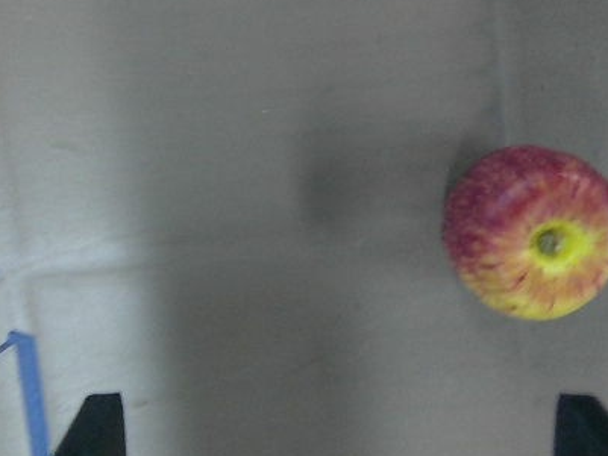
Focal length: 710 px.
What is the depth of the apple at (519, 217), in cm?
27.9
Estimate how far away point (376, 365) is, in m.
0.34
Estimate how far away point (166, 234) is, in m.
0.33
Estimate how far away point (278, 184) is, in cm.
32.9
